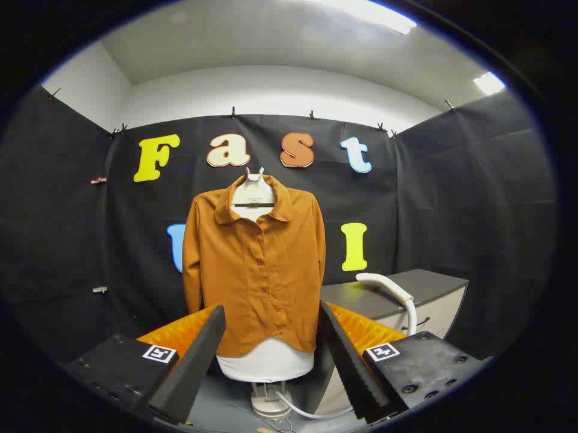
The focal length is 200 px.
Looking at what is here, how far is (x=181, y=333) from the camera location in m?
0.088

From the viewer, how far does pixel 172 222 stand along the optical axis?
824mm

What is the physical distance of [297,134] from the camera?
1.073 metres

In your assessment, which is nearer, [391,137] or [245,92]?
[245,92]

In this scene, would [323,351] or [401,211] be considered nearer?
[323,351]

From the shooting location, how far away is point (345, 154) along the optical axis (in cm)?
113.4

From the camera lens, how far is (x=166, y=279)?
0.782 m

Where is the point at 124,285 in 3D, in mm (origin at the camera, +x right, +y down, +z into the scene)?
(-856, 410, 704)

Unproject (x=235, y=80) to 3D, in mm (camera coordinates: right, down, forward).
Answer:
(-347, -1119, 1039)

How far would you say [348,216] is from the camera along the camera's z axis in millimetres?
1110

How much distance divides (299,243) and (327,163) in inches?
28.14

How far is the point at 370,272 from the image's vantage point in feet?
3.641

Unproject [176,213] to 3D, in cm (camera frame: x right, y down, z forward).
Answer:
(-53.4, -2.3, 83.5)

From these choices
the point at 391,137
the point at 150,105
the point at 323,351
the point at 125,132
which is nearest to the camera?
the point at 323,351

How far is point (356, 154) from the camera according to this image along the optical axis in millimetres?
1146

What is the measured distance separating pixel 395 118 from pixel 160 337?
1.915m

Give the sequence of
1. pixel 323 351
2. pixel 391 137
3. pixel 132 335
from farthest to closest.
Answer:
1. pixel 391 137
2. pixel 132 335
3. pixel 323 351

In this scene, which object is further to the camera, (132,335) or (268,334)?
(132,335)

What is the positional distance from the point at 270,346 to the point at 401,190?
127.5cm

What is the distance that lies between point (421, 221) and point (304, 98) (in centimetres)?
121.8

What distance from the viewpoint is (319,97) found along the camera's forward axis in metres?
1.173

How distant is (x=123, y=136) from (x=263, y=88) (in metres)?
0.984

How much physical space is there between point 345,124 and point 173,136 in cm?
108.2
